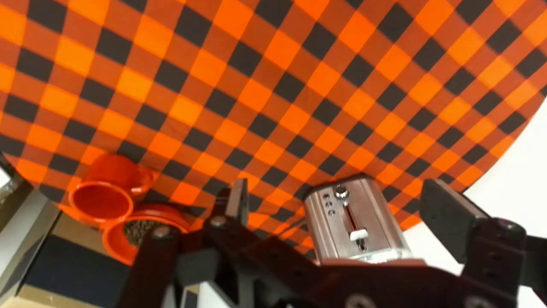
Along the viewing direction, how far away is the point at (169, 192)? about 59.1 cm
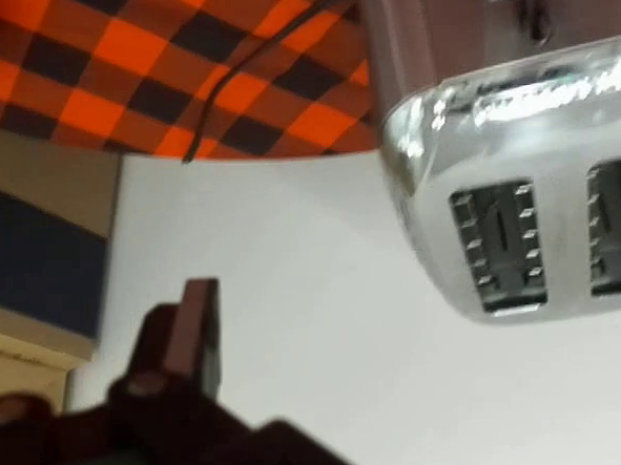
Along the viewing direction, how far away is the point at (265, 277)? about 84.1 cm
